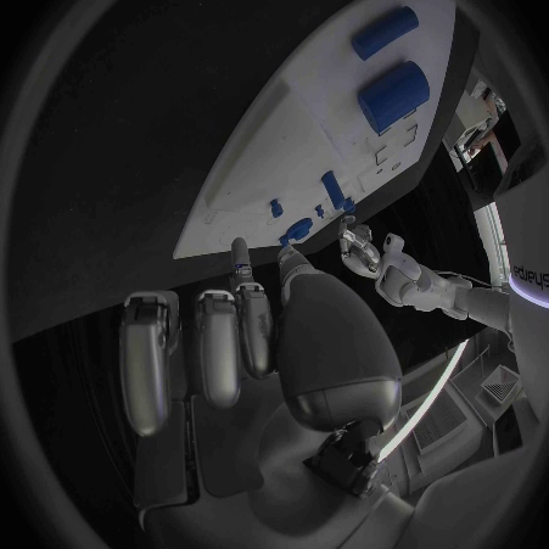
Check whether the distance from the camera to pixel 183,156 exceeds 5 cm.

Yes.

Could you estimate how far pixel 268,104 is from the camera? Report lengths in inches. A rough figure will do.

3 in.

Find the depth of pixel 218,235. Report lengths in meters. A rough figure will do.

0.22 m.

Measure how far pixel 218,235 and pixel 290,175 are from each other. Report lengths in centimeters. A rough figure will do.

12 cm.

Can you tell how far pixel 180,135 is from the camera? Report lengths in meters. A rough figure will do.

0.09 m.

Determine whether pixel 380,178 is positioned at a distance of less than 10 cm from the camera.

No.

